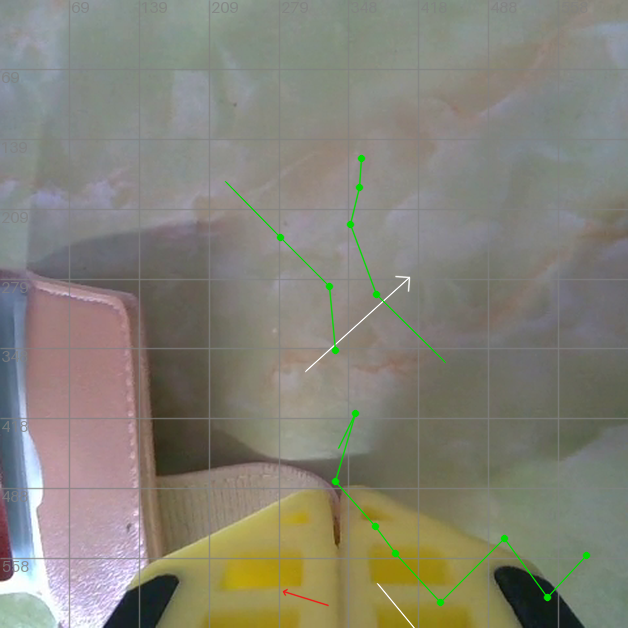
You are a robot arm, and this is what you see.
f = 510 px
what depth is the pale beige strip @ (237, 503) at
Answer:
11.6 cm, roughly.
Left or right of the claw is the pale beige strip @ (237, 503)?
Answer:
My answer: left.
